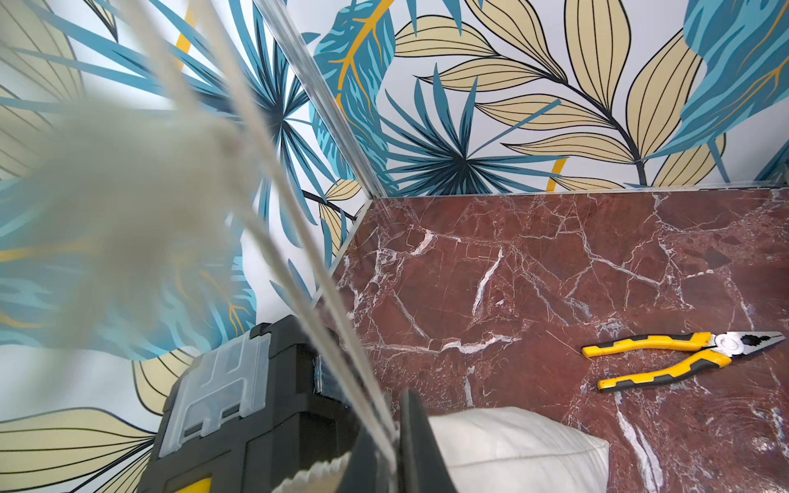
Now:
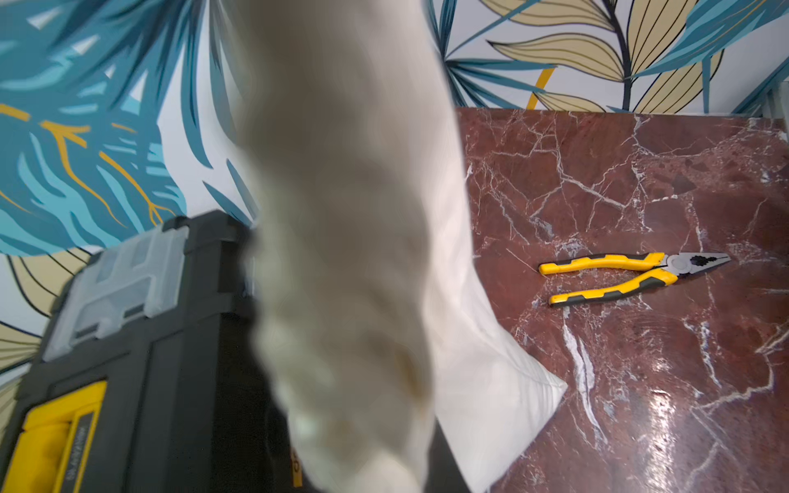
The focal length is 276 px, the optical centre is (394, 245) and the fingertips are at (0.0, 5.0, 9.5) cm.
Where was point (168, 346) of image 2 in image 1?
[260, 446]
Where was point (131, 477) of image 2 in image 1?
out of view
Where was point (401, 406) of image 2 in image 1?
out of view
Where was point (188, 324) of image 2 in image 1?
[276, 424]
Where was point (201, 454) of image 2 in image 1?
out of view
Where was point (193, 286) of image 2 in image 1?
[277, 388]
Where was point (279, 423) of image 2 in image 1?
out of view
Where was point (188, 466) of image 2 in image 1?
out of view
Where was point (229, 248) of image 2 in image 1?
[302, 350]
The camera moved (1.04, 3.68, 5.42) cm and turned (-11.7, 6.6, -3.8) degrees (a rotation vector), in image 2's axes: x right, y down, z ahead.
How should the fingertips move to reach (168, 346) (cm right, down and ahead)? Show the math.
Same point in image 1: (260, 446)
Lens distortion: small
Corrected for the turn = (260, 446) rotated by (11.7, -6.6, 3.8) degrees = (226, 370)
Parallax in x = 226 − 168 = 58 px
Pixels from centre = 226 − 394 = -168 px
Depth = (focal length × move right − pixels from centre × move ahead) ÷ parallax = (276 × 1.04 − (-168) × 5.42) ÷ 58 = (287.04 − (-910.56)) ÷ 58 = 1197.6 ÷ 58 = 20.6 cm
Right of the camera ≈ -16.8 cm
Down from the camera ≈ 7.1 cm
From the fingertips = (right, down, depth) − fingertips = (-16.8, 7.1, 20.6) − (0.0, 5.0, 9.5) = (-16.8, 2.1, 11.1) cm
If I closed now, would that point be between the fingertips? no
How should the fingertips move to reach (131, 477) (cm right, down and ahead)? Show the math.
Same point in image 1: out of view, so can't triangulate
Depth by eye ≈ 17.1 cm
Right of the camera ≈ -16.3 cm
Down from the camera ≈ 13.5 cm
From the fingertips = (right, down, depth) − fingertips = (-16.3, 13.5, 17.1) − (0.0, 5.0, 9.5) = (-16.3, 8.5, 7.6) cm
If I closed now, would that point be between the fingertips? no
